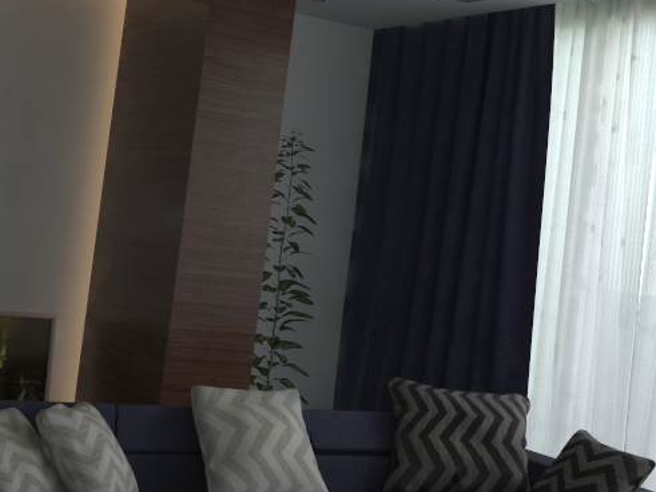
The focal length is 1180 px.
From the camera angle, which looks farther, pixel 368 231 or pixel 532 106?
pixel 368 231

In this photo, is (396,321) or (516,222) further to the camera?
(396,321)

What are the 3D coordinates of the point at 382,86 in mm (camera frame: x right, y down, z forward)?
(324, -944, 6945)

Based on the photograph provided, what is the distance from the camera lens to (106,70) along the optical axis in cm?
634

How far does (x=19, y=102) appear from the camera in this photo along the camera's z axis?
610 cm

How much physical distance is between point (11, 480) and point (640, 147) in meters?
3.19

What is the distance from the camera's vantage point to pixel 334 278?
7095 millimetres

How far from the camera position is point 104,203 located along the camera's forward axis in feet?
20.4

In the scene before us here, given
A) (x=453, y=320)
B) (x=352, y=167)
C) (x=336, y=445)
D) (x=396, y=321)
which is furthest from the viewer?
(x=352, y=167)

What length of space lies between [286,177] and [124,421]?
2.83 m

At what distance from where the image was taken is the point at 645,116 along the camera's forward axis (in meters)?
5.35

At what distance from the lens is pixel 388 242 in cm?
678

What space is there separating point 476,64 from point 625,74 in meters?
1.00

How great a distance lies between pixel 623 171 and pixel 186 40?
2.12 m

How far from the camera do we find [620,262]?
17.9ft

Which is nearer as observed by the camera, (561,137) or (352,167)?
(561,137)

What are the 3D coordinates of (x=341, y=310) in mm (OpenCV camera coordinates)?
(77, 383, 7137)

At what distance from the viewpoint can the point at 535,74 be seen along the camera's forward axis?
5.95 meters

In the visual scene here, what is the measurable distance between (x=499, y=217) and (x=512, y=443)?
61.7 inches

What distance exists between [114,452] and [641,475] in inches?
74.2

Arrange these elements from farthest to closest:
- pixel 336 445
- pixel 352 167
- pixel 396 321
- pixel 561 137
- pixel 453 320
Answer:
pixel 352 167, pixel 396 321, pixel 453 320, pixel 561 137, pixel 336 445

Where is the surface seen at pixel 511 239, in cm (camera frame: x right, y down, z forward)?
(91, -3, 594)

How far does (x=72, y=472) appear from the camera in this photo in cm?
379
